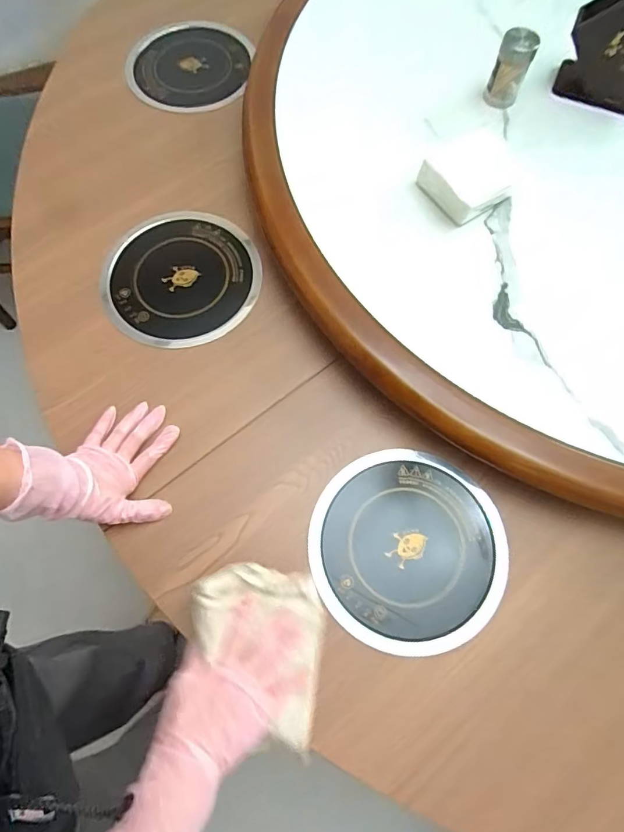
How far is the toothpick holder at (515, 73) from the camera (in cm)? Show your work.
Edge pixels: (525, 27), (497, 109)
Actual size ≈ 11.1 cm
Size in pixels = √((525 - 497)² + (109 - 27)²) = 87 px
Focal length ≈ 460 px
Distance = focal length · actual size / size in pixels = 460 · 11.1 / 87 = 58.7 cm
